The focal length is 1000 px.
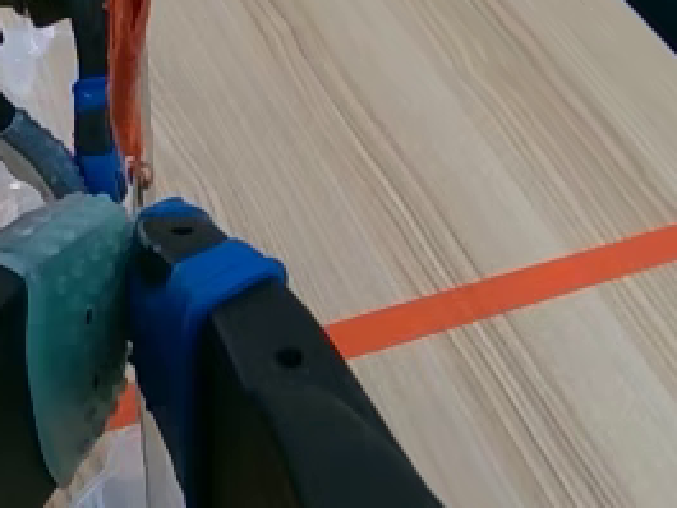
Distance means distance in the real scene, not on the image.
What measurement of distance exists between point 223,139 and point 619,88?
238 mm

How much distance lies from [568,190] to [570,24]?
142mm

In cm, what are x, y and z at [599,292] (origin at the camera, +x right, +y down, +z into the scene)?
(12.6, 1.8, 50.7)

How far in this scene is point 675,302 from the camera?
0.511 m

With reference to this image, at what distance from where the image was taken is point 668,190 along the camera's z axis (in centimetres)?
55.7

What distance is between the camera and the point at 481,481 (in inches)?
17.19

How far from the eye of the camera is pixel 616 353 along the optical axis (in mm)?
487

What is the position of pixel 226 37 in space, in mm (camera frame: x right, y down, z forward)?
(-67, -128, 583)

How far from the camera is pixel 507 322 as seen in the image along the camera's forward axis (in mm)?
488

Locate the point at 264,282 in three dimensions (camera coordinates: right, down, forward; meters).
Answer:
(-0.008, 0.003, 0.105)

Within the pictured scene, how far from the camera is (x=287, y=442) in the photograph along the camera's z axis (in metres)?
0.080

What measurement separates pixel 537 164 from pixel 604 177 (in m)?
0.036

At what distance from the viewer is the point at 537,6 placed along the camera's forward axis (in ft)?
2.098

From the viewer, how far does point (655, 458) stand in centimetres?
45.6

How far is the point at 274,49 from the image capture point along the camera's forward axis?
1.912ft

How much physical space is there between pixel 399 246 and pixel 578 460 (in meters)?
0.132
